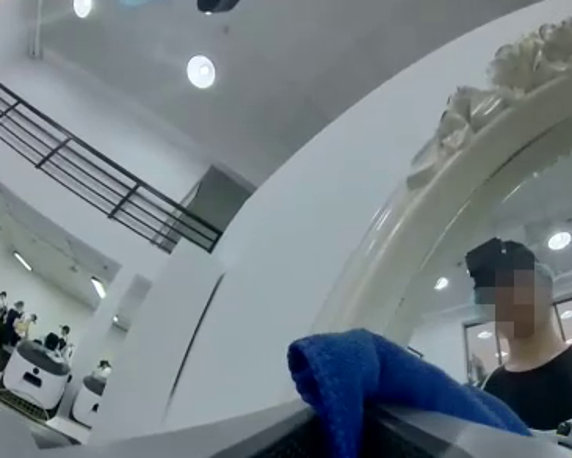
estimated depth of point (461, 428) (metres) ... 0.04
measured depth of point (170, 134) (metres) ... 4.39
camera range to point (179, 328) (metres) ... 0.98
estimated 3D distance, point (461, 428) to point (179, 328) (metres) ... 1.13
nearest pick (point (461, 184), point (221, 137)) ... point (461, 184)
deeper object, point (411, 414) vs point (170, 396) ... point (170, 396)
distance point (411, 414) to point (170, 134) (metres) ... 5.21
